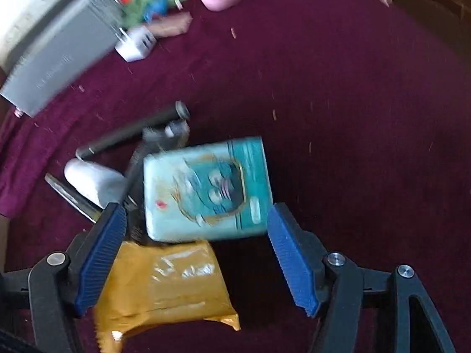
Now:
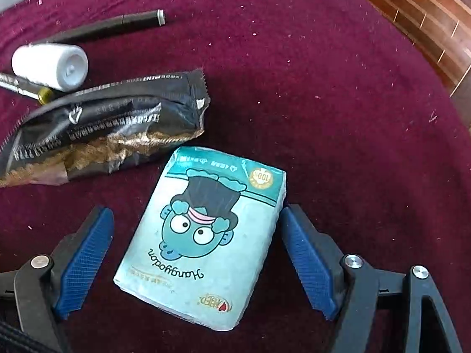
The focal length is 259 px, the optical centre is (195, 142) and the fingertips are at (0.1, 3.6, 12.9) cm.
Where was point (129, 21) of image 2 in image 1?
[157, 126]
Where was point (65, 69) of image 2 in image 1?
[106, 193]
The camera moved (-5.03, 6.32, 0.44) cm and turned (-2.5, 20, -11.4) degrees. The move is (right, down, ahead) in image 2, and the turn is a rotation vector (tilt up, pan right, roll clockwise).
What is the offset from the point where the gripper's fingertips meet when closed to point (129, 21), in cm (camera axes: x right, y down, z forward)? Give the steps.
Match in image 1: (157, 126)
Lens distortion: too large to triangulate
Depth ≈ 19.8 cm
Right of the camera ≈ -5.6 cm
Down from the camera ≈ -10.3 cm
From the fingertips = (right, down, depth) - fingertips = (-5.6, -10.3, 19.8) - (0.1, 3.6, 12.9) = (-5.7, -13.9, 6.9) cm
If I closed now, would that point be between the fingertips? no
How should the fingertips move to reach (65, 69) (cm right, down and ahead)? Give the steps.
Match in image 1: (106, 193)
Lens distortion: too large to triangulate
Depth ≈ 15.8 cm
Right of the camera ≈ -9.0 cm
Down from the camera ≈ -5.1 cm
From the fingertips = (right, down, depth) - fingertips = (-9.0, -5.1, 15.8) - (0.1, 3.6, 12.9) = (-9.1, -8.7, 2.9) cm
If I closed now, would that point be between the fingertips? no
